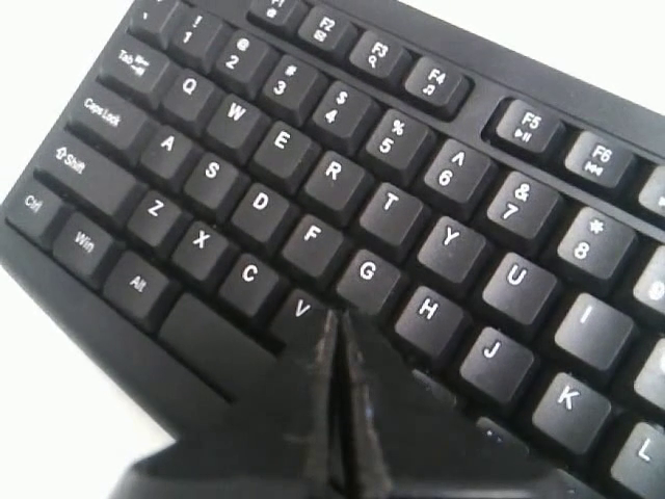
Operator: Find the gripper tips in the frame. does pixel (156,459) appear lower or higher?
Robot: Lower.
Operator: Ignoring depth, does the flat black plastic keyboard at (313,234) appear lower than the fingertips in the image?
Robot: No.
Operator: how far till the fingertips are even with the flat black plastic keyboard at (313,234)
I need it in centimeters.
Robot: 3.5 centimeters.
